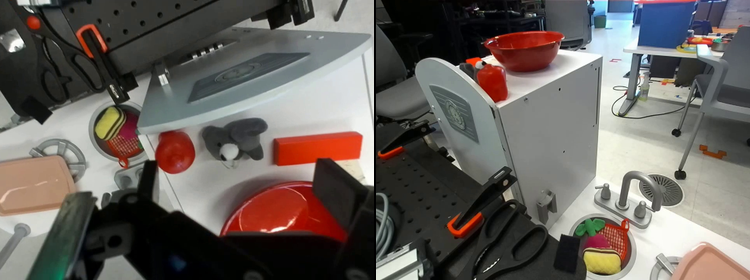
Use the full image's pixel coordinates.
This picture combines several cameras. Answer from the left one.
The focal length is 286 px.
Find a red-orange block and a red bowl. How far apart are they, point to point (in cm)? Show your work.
Red-orange block: pixel (317, 148), depth ≈ 31.2 cm
Red bowl: pixel (272, 206), depth ≈ 35.0 cm
Gap across the image ≈ 8.1 cm
Depth gap = 35.0 - 31.2 = 3.8 cm
Distance = √(gap across the image² + depth gap²) = √(8.1² + 3.8²) = 8.9 cm
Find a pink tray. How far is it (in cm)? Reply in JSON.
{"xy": [26, 184], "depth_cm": 73.1}
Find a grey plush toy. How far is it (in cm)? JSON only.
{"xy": [235, 140], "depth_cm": 27.9}
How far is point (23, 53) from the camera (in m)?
0.396
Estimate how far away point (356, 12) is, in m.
1.030
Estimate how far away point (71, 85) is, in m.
0.415
